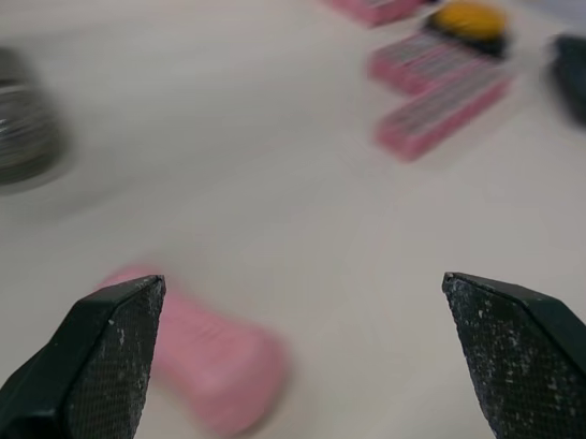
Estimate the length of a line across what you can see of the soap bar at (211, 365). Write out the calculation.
Actual size ≈ 3.7 cm
Edge pixels: (191, 408), (233, 320)
Size in pixels = √((233 - 191)² + (408 - 320)²) = 98 px
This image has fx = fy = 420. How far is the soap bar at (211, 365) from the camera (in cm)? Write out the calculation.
Depth = focal length × actual size / size in pixels = 420 × 3.7 / 98 = 15.9 cm
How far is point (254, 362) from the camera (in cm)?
15.6
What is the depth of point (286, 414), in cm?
16.3
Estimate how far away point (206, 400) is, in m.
0.145
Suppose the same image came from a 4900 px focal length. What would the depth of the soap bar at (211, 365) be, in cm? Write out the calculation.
Depth = focal length × actual size / size in pixels = 4900 × 3.7 / 98 = 185.0 cm
